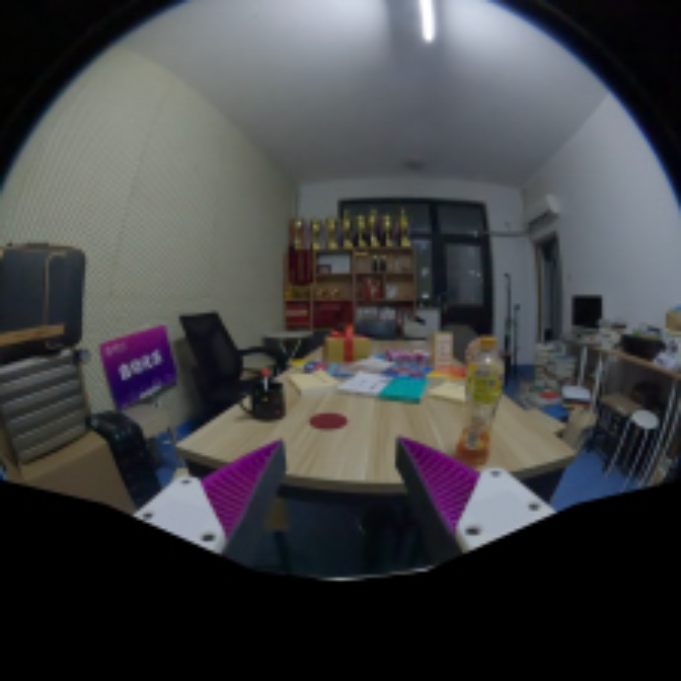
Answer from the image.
Is the spot at pixel (530, 360) farther from the camera than the dark cup-like vessel at (266, 399), or is it the other way around? The spot at pixel (530, 360)
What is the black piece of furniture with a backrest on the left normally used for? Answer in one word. Sitting
From the camera's point of view, is the table at (366, 451) more than 0.2 m away? Reply YES or NO. YES
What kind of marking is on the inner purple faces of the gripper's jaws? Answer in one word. Ridges
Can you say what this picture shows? A two-jawed gripper faces a wooden table holding papers, a dark mug and a bottle, in a cluttered office with a shelf of gold trophies at the back.
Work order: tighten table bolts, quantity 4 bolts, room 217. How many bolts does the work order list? The work order lists 4 bolts.
Work out how far the spot at pixel (478, 190) is from the dark cup-like vessel at (266, 399). Give it in meters. Roughly is fine. Around 4.5 m
